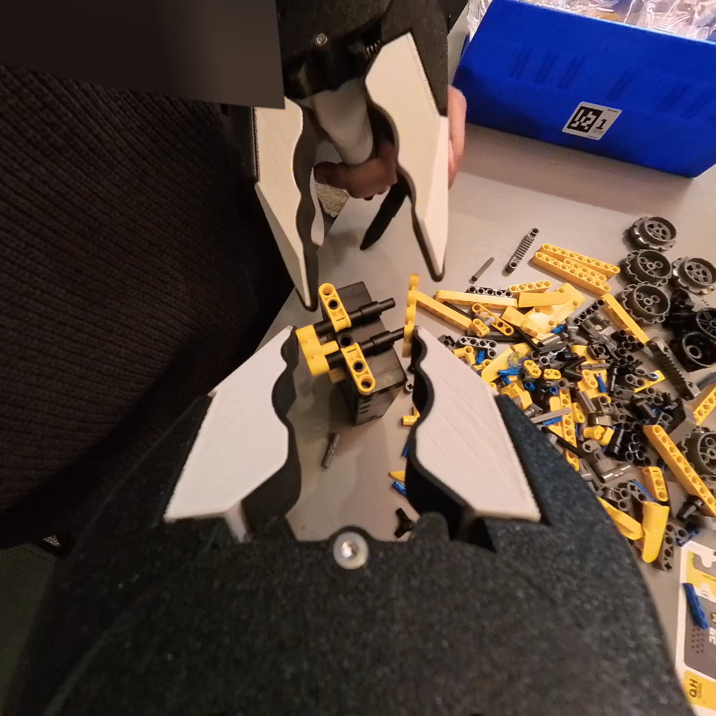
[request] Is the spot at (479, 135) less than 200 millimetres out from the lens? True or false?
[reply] False
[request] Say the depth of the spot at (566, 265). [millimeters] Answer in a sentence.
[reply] The camera is 280 millimetres from the spot at (566, 265).
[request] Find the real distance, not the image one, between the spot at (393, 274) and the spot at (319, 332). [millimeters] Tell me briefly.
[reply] Roughly 164 millimetres.
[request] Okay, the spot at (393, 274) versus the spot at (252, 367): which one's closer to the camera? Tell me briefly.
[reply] Looks like the spot at (252, 367).
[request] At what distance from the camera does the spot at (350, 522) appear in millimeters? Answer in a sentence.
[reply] The camera is 210 millimetres from the spot at (350, 522).
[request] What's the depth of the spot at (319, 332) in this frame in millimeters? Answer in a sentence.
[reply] Its depth is about 139 millimetres.
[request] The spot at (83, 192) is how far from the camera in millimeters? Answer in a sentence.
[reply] That's 150 millimetres.
